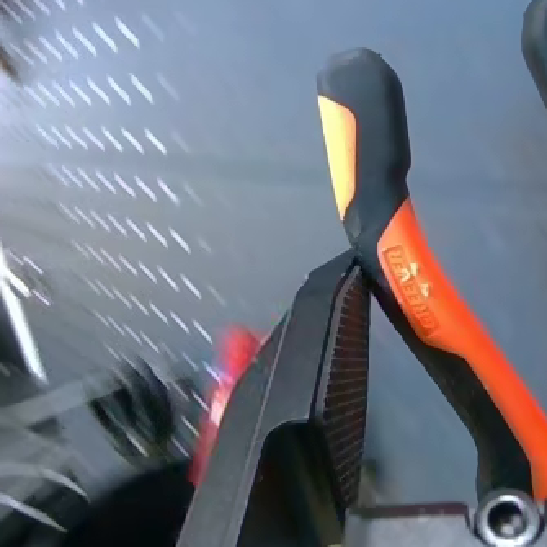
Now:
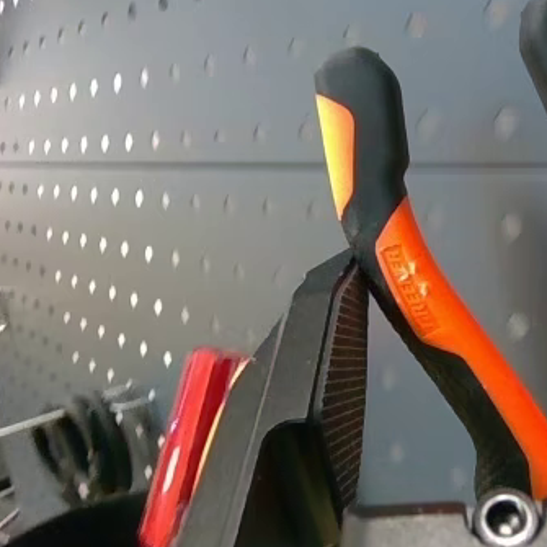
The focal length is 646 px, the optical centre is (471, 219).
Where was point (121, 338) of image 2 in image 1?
[162, 314]
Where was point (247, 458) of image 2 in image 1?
on the gripper
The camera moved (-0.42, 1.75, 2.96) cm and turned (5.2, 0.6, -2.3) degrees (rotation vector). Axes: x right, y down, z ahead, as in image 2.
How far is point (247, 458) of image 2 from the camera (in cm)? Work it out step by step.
Same point in image 1: it moves with the camera, so can't triangulate
Depth ≈ 8.5 cm
